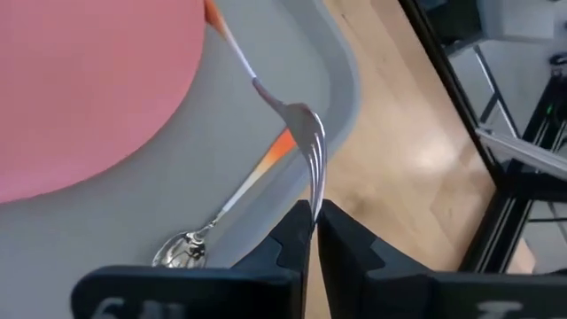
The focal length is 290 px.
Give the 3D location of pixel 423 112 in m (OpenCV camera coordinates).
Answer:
(0.175, -0.063, 0.362)

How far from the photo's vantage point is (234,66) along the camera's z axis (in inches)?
9.32

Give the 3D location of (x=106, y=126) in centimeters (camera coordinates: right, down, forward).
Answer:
(-11.4, -2.3, 18.1)

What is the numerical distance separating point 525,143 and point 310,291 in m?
0.376

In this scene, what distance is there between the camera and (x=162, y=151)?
0.209 meters

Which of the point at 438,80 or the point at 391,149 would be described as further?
the point at 438,80

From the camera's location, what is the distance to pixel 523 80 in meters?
2.192

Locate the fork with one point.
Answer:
(304, 127)

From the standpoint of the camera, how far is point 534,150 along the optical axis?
397 millimetres

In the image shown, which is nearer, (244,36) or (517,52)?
(244,36)

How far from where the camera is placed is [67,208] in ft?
0.592

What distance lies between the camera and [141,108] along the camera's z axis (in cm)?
19.0

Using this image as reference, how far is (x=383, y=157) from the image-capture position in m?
0.324

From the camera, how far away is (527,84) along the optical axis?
2.220 metres

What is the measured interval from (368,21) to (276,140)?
18.2 centimetres

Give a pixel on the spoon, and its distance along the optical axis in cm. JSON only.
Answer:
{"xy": [191, 248], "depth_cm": 21.4}

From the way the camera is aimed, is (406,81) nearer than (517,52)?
Yes

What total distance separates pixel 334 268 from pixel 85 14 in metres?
0.212

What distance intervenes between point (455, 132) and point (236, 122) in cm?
31.8
